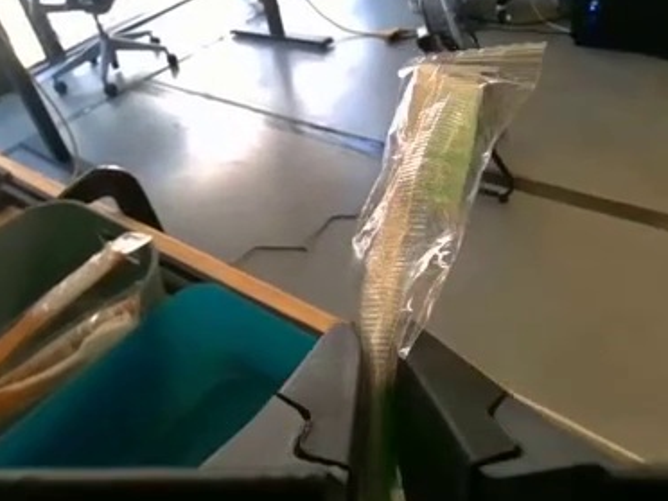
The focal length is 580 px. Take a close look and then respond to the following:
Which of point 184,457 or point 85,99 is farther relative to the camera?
point 85,99

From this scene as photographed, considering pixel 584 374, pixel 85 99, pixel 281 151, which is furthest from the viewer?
pixel 85 99

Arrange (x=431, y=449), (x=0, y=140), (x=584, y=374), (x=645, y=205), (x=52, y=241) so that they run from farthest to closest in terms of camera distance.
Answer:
(x=0, y=140), (x=645, y=205), (x=584, y=374), (x=52, y=241), (x=431, y=449)

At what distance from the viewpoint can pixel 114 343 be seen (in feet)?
0.971

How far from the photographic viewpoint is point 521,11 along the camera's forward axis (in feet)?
9.137

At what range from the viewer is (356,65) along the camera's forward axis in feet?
8.849

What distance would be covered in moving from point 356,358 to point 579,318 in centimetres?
144.4

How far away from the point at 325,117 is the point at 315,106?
119mm

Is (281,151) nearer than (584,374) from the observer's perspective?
No

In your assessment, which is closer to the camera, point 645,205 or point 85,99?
point 645,205

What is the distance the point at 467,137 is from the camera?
4.16 inches

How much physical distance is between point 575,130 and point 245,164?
119.3cm

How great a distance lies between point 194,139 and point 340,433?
2.498 metres

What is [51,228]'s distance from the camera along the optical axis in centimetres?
39.0

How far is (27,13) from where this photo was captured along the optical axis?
2.977 m

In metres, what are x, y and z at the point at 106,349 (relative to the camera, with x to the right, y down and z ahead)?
(-0.116, 0.050, 0.295)

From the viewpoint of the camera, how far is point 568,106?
213.6cm

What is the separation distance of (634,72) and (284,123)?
1.383 meters

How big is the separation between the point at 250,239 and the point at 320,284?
1.098 feet

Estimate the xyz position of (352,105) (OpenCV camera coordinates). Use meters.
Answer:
(0.078, -0.604, 2.409)

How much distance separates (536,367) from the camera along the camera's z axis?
4.330 feet

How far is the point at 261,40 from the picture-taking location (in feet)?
10.470

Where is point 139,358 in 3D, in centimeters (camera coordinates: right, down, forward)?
(-10.3, 5.7, 30.5)
